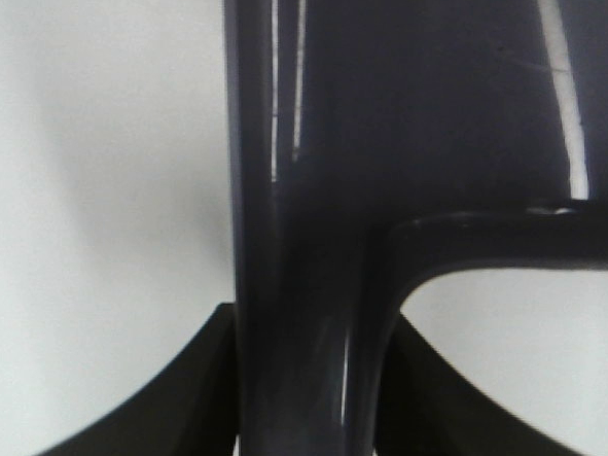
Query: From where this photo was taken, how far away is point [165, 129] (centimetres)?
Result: Somewhere near 13.5cm.
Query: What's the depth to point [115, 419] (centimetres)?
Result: I'd estimate 7.3cm.
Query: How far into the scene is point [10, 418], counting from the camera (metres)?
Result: Estimated at 0.176m.
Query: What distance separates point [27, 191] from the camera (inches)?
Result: It's roughly 5.7in from the lens.
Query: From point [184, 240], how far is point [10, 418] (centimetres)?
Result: Estimated: 9.3cm.
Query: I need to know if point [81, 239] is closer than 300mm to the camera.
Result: yes
